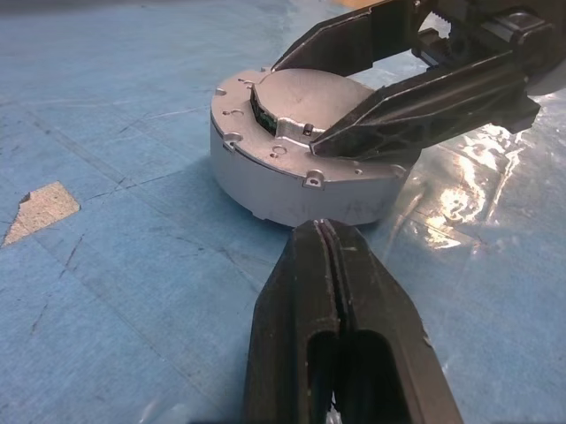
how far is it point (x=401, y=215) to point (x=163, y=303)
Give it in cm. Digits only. 11.6
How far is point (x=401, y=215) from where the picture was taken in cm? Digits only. 17.0
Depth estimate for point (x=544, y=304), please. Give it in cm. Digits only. 13.8
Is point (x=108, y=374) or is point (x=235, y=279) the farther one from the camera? point (x=235, y=279)
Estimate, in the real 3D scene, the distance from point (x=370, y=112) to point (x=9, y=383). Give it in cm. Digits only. 13.1
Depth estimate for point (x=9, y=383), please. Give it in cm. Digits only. 9.2
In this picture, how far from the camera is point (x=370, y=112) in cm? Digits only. 11.5
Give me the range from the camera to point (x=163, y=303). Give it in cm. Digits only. 11.6
